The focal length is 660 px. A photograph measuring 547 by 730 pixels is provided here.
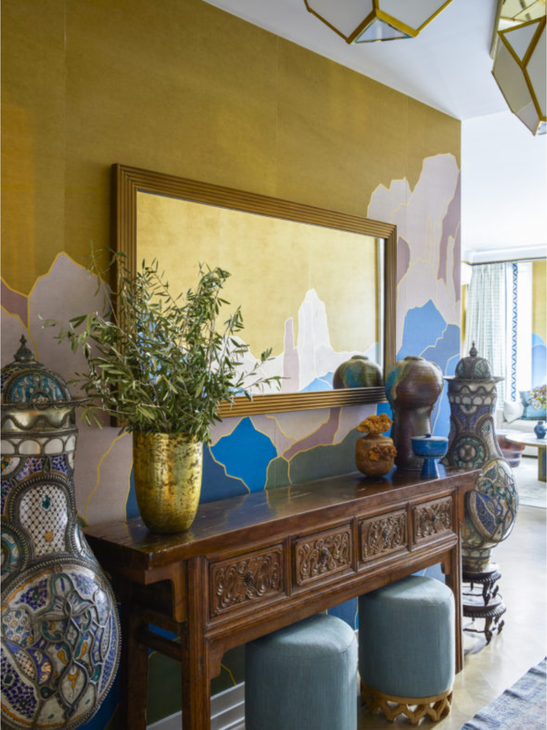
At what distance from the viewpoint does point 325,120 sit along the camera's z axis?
2877 mm

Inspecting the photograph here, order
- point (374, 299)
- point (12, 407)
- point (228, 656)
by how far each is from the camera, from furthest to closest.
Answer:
point (374, 299) → point (228, 656) → point (12, 407)

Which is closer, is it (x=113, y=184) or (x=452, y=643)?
(x=113, y=184)

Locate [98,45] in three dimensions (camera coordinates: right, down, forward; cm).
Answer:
(-55, -100, 206)

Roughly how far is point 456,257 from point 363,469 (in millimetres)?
1561

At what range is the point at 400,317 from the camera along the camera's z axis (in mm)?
3332

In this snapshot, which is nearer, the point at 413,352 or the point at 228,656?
the point at 228,656

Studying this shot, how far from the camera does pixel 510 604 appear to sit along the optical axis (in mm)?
3682

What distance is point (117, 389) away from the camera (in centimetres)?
200

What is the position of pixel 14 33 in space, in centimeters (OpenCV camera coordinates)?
(-73, -93, 187)

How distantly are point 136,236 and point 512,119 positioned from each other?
274cm

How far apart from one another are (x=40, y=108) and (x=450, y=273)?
242cm

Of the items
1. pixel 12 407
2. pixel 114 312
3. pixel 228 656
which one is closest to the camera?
pixel 12 407

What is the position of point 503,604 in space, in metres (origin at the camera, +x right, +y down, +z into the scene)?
(1.25, 1.30, 3.59)

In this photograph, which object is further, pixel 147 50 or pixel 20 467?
pixel 147 50

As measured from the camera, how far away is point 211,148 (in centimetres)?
241

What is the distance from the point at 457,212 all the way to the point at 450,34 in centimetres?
119

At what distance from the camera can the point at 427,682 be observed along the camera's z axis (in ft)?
8.07

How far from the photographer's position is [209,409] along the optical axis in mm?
1893

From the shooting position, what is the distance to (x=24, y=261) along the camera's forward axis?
1.90 meters

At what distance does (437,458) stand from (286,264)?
103 centimetres

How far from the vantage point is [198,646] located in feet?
6.09

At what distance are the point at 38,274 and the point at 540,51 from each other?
5.50 ft
